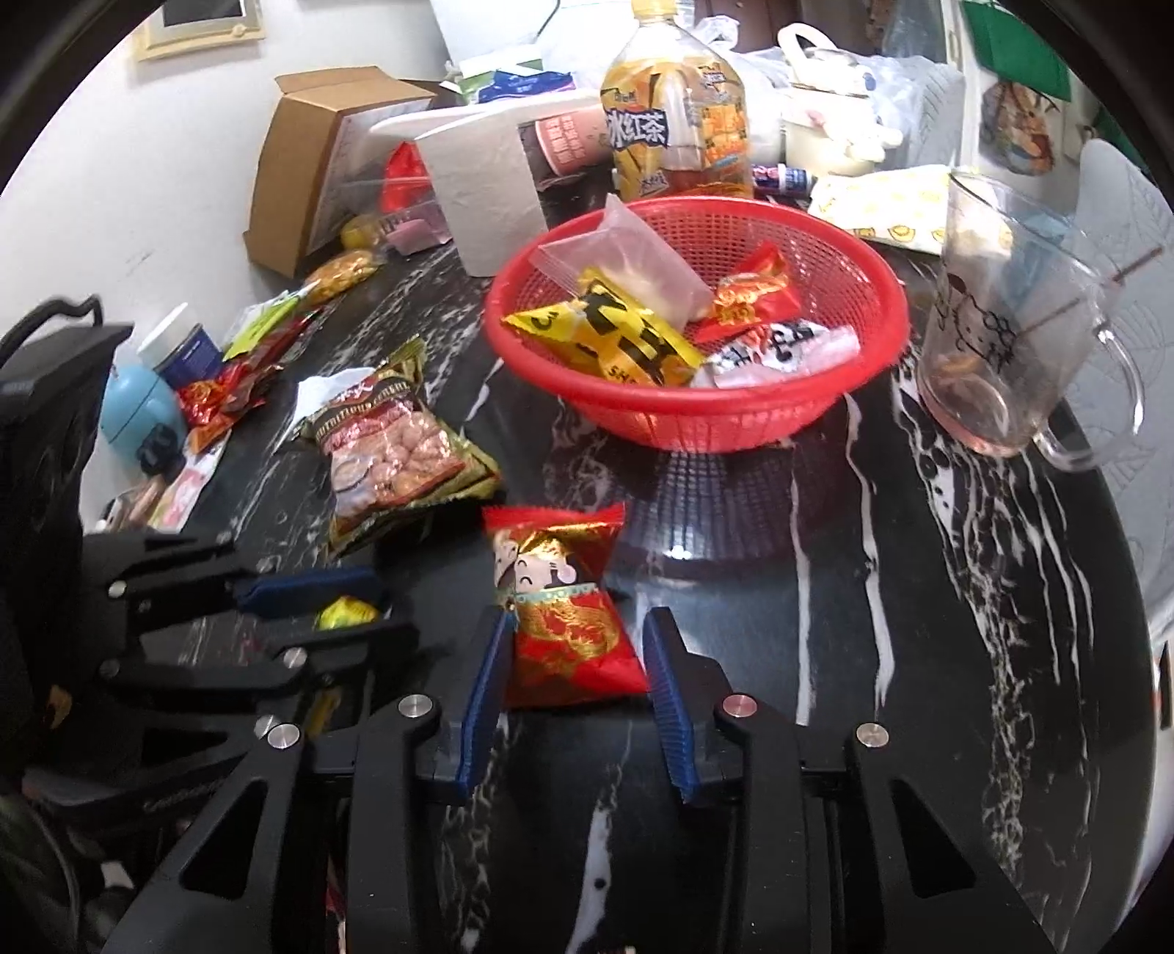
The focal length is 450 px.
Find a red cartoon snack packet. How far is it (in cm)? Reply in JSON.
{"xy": [572, 650], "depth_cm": 11.7}
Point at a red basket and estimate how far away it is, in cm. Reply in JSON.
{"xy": [845, 282], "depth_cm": 16.8}
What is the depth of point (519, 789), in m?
0.121
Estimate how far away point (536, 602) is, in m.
0.119
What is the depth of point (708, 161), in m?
0.220
